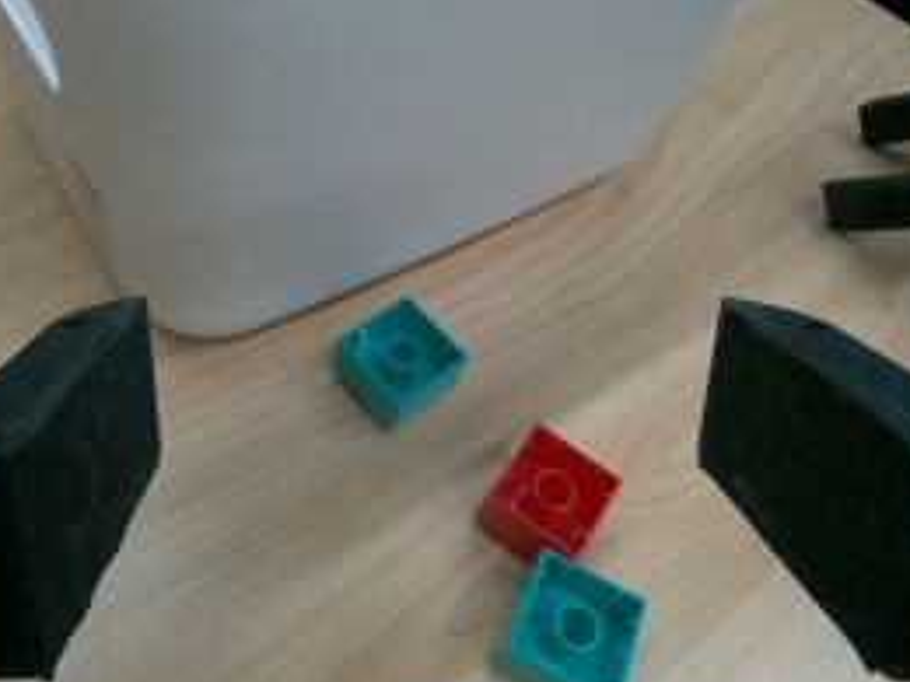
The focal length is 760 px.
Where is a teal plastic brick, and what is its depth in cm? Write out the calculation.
Pixel: (400, 361)
Edges: (358, 400), (435, 323)
Size in pixels = √((435 − 358)² + (400 − 323)²) = 109 px
Physical size ≈ 3.7 cm
Distance from the camera = focal length × physical size ÷ size in pixels = 760 × 3.7 ÷ 109 = 25.8 cm
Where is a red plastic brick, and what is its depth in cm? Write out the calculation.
Pixel: (551, 498)
Edges: (515, 552), (584, 451)
Size in pixels = √((584 − 515)² + (552 − 451)²) = 122 px
Physical size ≈ 3.8 cm
Distance from the camera = focal length × physical size ÷ size in pixels = 760 × 3.8 ÷ 122 = 23.7 cm
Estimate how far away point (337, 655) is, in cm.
21.3
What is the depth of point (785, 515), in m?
0.083
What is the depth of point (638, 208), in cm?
33.9
